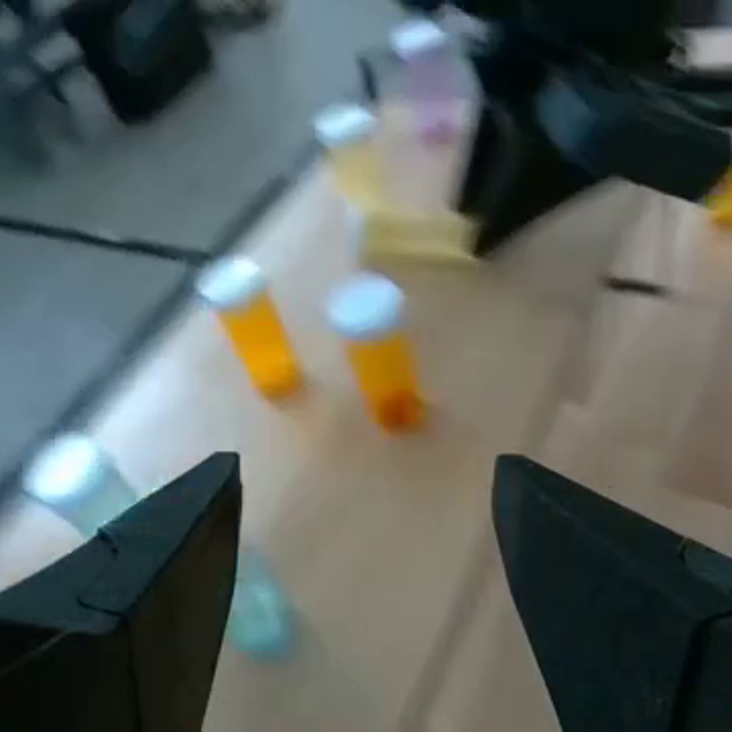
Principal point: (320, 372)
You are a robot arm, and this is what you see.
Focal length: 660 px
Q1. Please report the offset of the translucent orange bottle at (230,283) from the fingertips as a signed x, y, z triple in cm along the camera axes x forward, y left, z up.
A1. (15.0, 4.5, 5.3)

